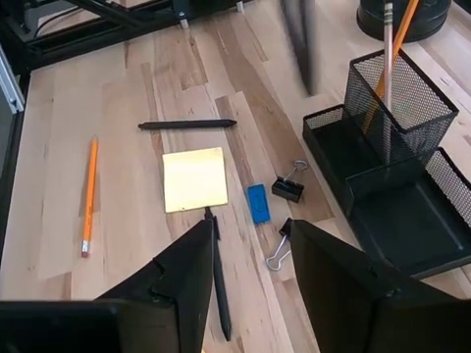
Relative to the gripper, the orange pencil at pixel [95, 142] is on the left.
The remaining forward travel before the fingers are even with the tiny blue block is 25.1cm.
Aligning the claw with the black pen at pixel [228, 334] in the gripper's frame takes 0.9cm left and 19.0cm down.
Ignoring sideways offset, the black pen at pixel [228, 334] is ahead of the fingertips along the approach axis by 13.4cm.
